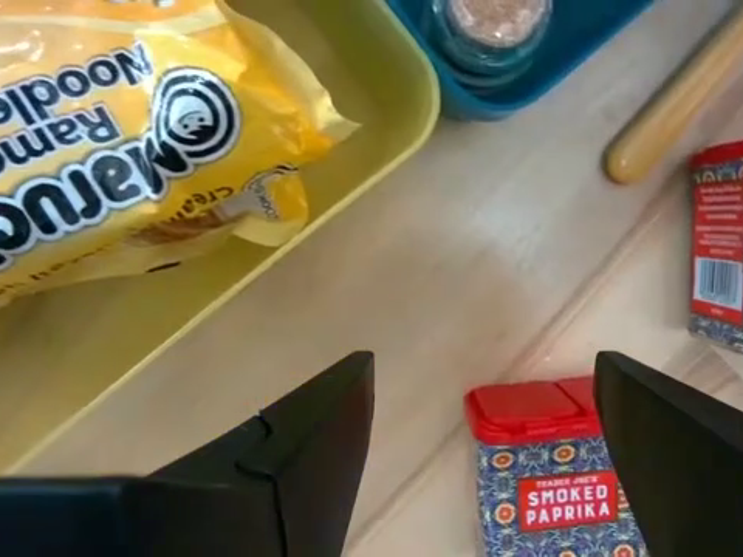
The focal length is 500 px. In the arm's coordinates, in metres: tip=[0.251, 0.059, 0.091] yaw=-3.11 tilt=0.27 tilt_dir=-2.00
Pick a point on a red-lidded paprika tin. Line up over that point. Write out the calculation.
Red-lidded paprika tin: pixel (547, 466)
Going straight down, the gripper lands at: (436, 301)
Error right in the picture ≈ 0.036 m
Error up in the picture ≈ -0.056 m
Picture right, in the arm's axes = (cos(yaw), sin(yaw)) = (cos(-3.11), sin(-3.11)) = (-1.000, -0.032)
Picture up, in the arm's axes = (-sin(yaw), cos(yaw)) = (0.032, -1.000)
Move = error right · picture right + error up · picture up = 0.036 · (-1.000, -0.032) + (-0.056) · (0.032, -1.000) = (-0.038, 0.055) m
Goal = tip + move = (0.251, 0.059) + (-0.038, 0.055) = (0.213, 0.114) m
Distance to move = √((-0.038)² + 0.055²) = 0.067 m
Lined up before moving (within 0.02 m)? 0.067 ≥ 0.02, so no
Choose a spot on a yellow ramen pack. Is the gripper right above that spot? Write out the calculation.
Yellow ramen pack: pixel (99, 140)
Going straight down, the gripper lands at: (436, 301)
Error right in the picture ≈ -0.089 m
Error up in the picture ≈ 0.053 m
Picture right, in the arm's axes = (cos(yaw), sin(yaw)) = (cos(-3.11), sin(-3.11)) = (-1.000, -0.032)
Picture up, in the arm's axes = (-sin(yaw), cos(yaw)) = (0.032, -1.000)
Move = error right · picture right + error up · picture up = -0.089 · (-1.000, -0.032) + 0.053 · (0.032, -1.000) = (0.091, -0.050) m
Goal = tip + move = (0.251, 0.059) + (0.091, -0.050) = (0.342, 0.009) m
Distance to move = √(0.091² + (-0.050)²) = 0.104 m
Lined up (within 0.02 m)? 0.104 ≥ 0.02, so no
